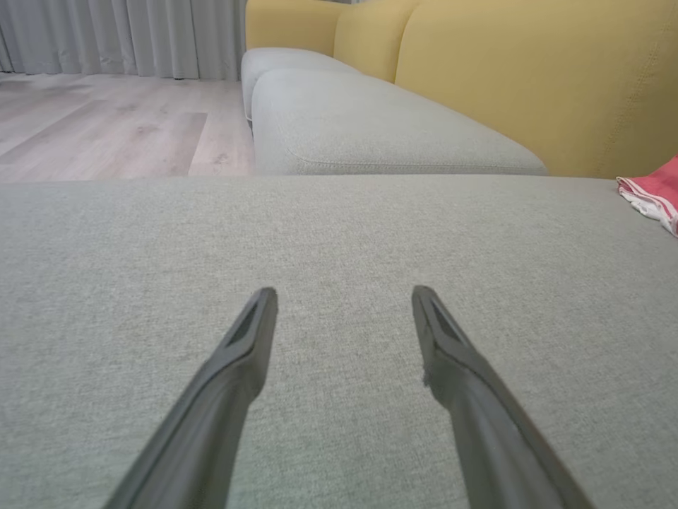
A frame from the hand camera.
Looking through the camera, the yellow backrest at (561, 85) is about 0.726 meters away.
The depth of pixel (32, 58) is 2.796 meters.
The distance from the camera to pixel (559, 353) comes out to 0.186 meters.
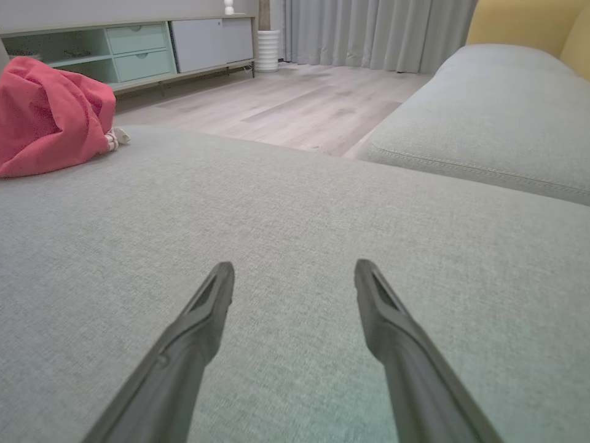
Looking through the camera, pixel (380, 97) is about 2.291 meters away.
The depth of pixel (457, 63) is 1.309 meters.
The distance from the camera to the sofa seat at (511, 122) comes out to 0.545 meters.
